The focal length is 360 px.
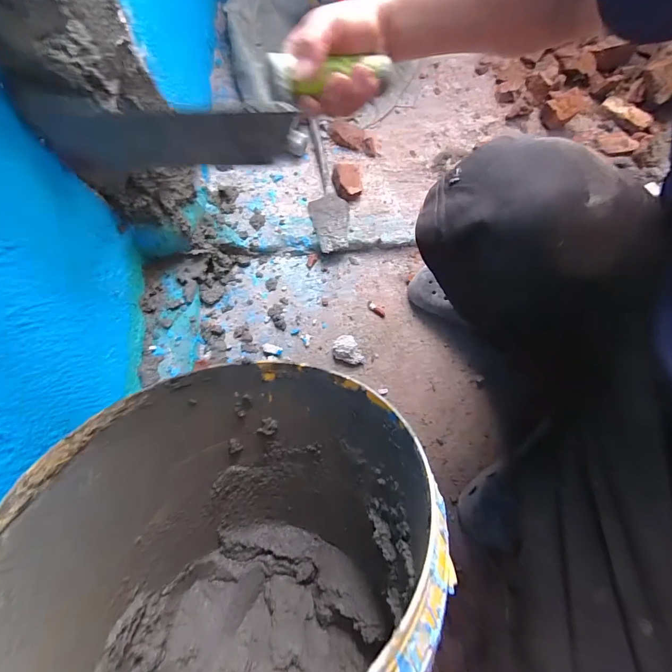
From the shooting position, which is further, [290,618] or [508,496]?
[508,496]

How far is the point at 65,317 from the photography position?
0.386m

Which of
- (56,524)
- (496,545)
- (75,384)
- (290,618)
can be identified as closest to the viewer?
(56,524)

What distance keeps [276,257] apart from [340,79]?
0.397m

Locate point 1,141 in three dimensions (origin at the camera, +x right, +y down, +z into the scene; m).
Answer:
(-0.300, -0.175, 0.297)

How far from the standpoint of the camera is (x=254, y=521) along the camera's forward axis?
0.505 metres

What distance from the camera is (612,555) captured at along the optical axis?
253 millimetres

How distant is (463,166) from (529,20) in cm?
22.8

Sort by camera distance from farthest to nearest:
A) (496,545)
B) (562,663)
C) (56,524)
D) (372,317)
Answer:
(372,317) → (496,545) → (56,524) → (562,663)

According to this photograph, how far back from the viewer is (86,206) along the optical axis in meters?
0.416

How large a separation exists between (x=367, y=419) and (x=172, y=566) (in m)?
0.319

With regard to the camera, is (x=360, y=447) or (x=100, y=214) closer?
(x=360, y=447)

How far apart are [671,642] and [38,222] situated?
582 millimetres

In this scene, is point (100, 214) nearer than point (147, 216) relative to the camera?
Yes

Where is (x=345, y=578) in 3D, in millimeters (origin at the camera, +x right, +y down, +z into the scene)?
(11, 300, 466)

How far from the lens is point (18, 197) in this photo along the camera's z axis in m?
0.317

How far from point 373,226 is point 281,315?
25.0cm

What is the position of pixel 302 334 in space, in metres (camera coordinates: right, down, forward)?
(-0.062, -0.004, 0.640)

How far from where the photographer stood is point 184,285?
604 millimetres

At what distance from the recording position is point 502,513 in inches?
21.70

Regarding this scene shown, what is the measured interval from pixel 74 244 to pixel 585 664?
0.572 m

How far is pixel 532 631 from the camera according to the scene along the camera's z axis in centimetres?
25.2

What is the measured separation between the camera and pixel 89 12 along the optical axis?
1.034ft
